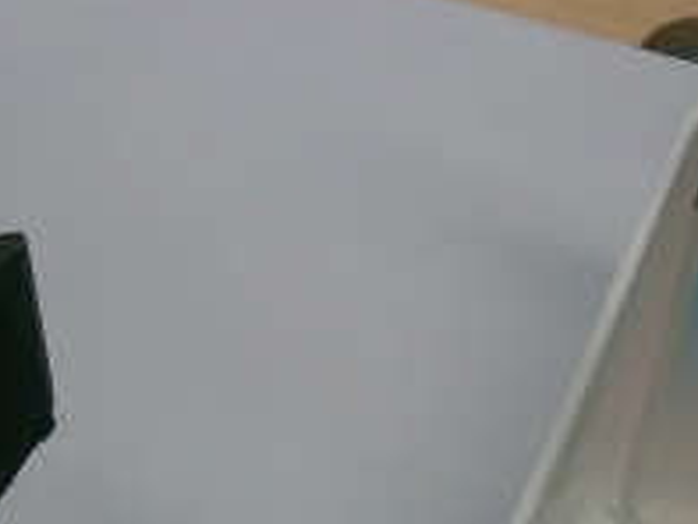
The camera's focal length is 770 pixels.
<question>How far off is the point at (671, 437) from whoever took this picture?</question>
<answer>Its depth is about 7.4 inches.</answer>
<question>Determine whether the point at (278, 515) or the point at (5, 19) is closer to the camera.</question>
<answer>Closer: the point at (278, 515)</answer>
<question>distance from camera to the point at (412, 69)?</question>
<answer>11.7 inches.</answer>
